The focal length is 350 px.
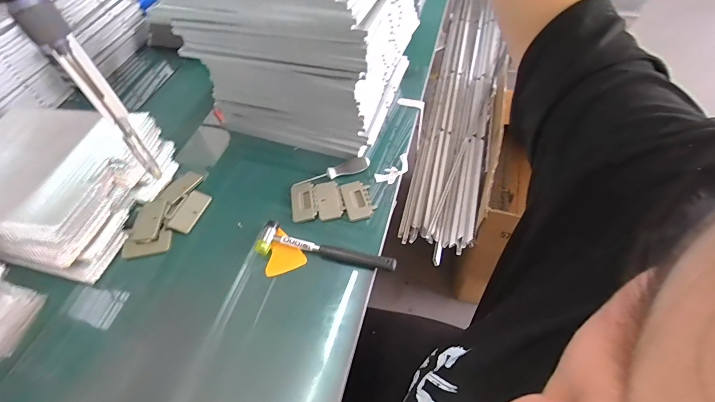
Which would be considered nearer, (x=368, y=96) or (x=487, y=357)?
(x=487, y=357)

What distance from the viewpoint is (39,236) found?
54.3 cm

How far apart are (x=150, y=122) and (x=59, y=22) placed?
1.566ft

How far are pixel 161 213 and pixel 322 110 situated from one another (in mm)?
361

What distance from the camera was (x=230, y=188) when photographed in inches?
35.78

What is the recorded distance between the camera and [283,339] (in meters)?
0.713

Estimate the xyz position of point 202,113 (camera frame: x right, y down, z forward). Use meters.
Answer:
(-0.417, -0.236, 0.950)

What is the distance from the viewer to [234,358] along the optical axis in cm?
68.3

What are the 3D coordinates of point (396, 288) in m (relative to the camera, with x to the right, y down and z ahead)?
(0.143, 0.318, 1.283)

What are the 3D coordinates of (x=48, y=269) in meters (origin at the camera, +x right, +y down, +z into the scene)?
(-0.537, 0.120, 0.612)

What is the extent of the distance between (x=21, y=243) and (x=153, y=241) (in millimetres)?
189

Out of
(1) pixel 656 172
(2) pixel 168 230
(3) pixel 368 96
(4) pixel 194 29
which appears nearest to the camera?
(1) pixel 656 172

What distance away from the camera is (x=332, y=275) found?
0.735 m

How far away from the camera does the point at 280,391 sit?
678mm

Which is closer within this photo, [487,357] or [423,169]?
[487,357]

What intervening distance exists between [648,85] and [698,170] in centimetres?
8.7

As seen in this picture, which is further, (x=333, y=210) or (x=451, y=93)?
(x=451, y=93)

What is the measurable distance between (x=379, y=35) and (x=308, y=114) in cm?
19.5

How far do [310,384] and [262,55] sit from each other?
24.20 inches

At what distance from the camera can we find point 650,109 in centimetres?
24.7

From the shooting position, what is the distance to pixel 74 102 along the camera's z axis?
3.215 feet

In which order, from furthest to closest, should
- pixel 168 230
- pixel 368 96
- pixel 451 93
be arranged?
pixel 451 93 → pixel 368 96 → pixel 168 230

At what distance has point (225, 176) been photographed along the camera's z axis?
2.938ft
